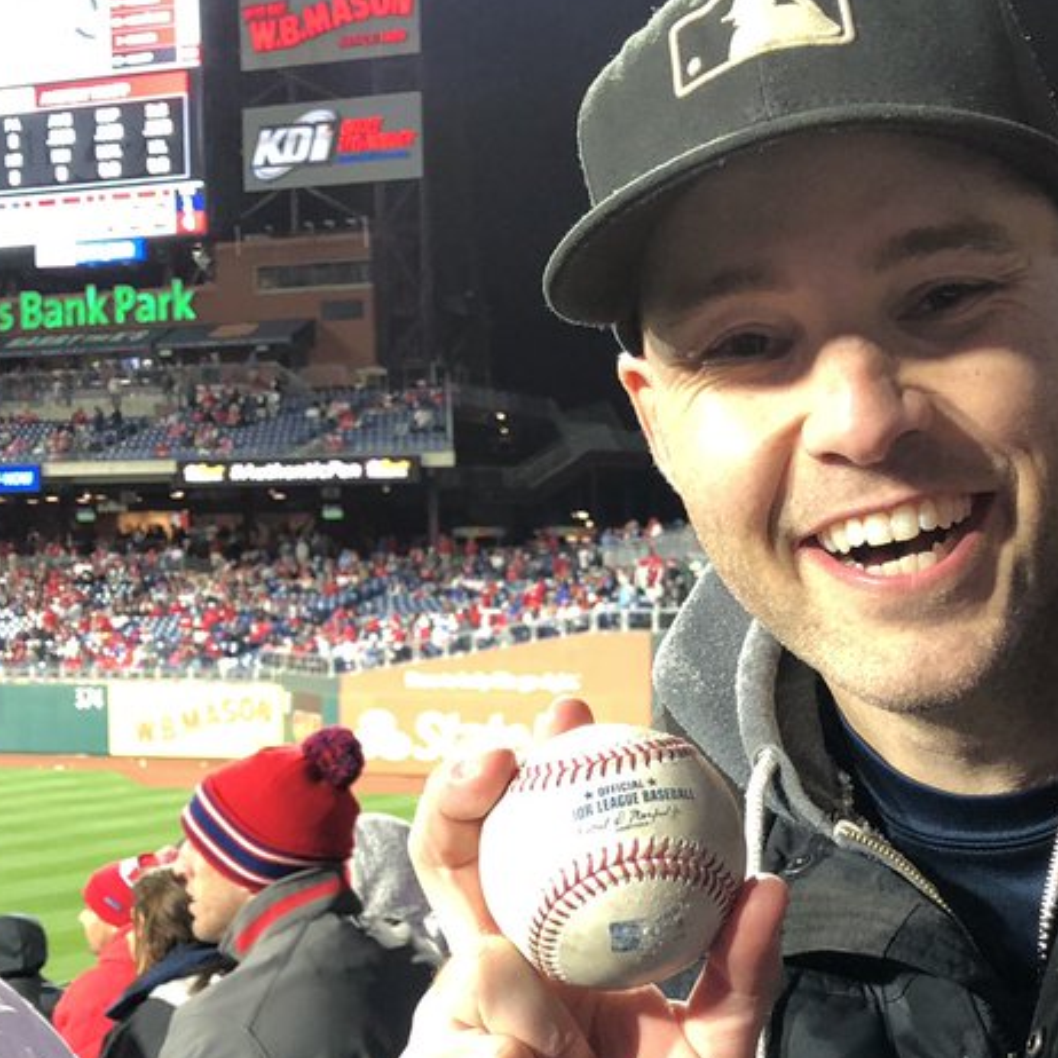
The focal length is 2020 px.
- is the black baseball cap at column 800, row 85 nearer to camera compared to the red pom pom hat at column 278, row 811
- yep
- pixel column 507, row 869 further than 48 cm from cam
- yep
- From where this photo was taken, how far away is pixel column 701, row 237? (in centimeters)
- 76.7 cm
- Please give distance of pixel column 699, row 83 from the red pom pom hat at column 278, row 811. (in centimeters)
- 125.2 cm
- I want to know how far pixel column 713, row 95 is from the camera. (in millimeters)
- 740 mm
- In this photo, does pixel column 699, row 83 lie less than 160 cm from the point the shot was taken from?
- yep
